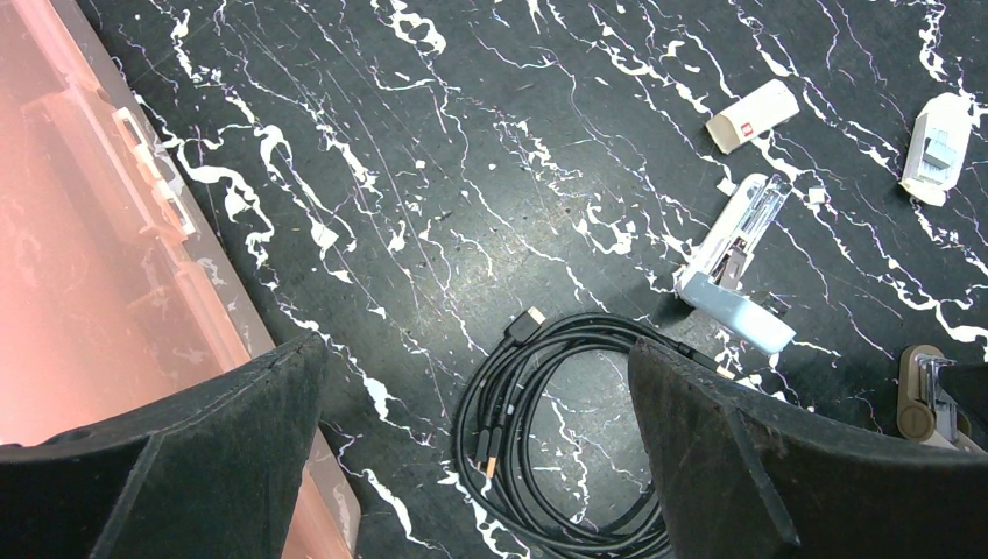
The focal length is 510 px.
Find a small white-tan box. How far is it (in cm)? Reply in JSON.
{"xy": [752, 117], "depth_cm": 34.0}
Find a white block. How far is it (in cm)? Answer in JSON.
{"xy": [938, 146], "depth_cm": 35.6}
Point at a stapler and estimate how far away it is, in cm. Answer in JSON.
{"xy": [734, 262], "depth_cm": 31.6}
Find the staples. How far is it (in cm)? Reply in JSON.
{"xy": [932, 375], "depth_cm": 33.0}
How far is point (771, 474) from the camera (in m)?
0.08
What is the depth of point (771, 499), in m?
0.08
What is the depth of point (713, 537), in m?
0.10
